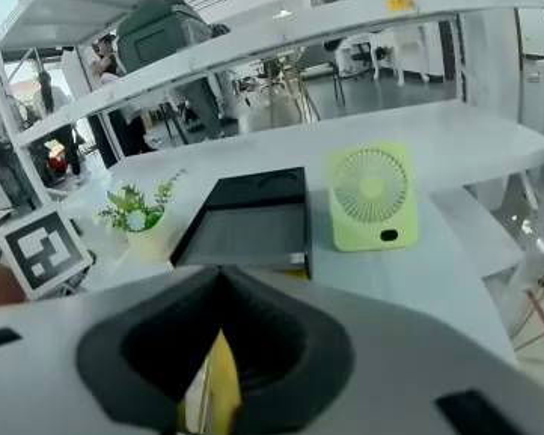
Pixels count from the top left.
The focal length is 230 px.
Using depth, how far is the spot at <272, 219> from the lid at <250, 215> in millimeters? Use a full sentence.

Measured in 3D, the distance from the spot at <272, 219> to the lid at <250, 215> is 41 millimetres.

Is it more than 530 millimetres from the camera to the lid at <250, 215>?

No.

Is it the spot at <273, 131> or the spot at <302, 176> that's farther from the camera? Use a full sentence.

Comparing the spot at <302, 176> and the spot at <273, 131>, the more distant object is the spot at <273, 131>.

